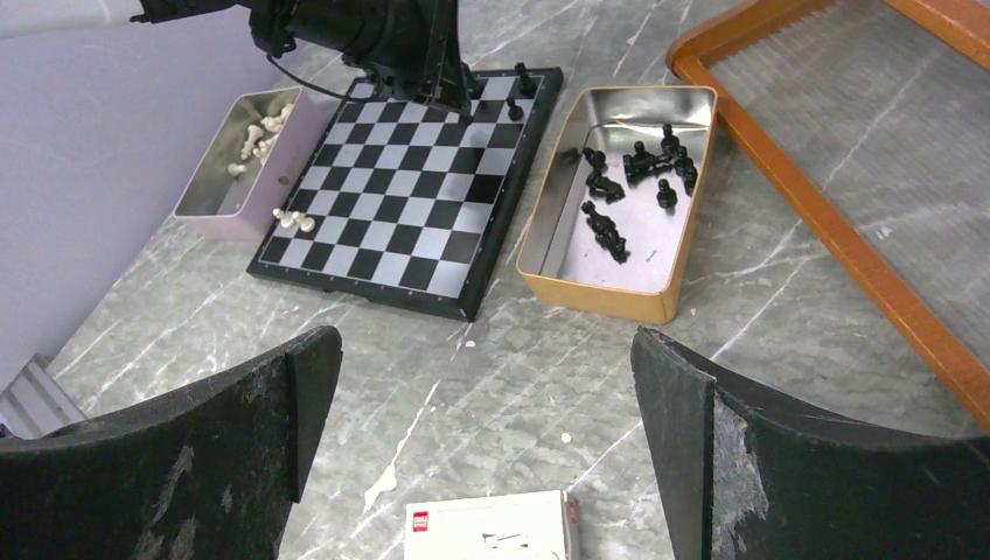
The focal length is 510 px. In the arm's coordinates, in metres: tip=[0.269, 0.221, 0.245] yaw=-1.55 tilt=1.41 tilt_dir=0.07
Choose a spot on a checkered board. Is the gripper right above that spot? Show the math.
Checkered board: at (406, 191)
Going straight down, the gripper lands at: (614, 474)
Error right in the image ≈ -0.174 m
Error up in the image ≈ 0.277 m
Image right, in the arm's axes = (cos(yaw), sin(yaw)) = (cos(-1.55), sin(-1.55)) = (0.021, -1.000)
Image up, in the arm's axes = (-sin(yaw), cos(yaw)) = (1.000, 0.021)
Move = error right × image right + error up × image up = -0.174 × (0.021, -1.000) + 0.277 × (1.000, 0.021) = (0.273, 0.180) m
New position = tip + move = (0.269, 0.221) + (0.273, 0.180) = (0.542, 0.401) m
Length of the move = √(0.273² + 0.180²) = 0.327 m
Lined up (within 0.02 m)? 0.327 ≥ 0.02, so no
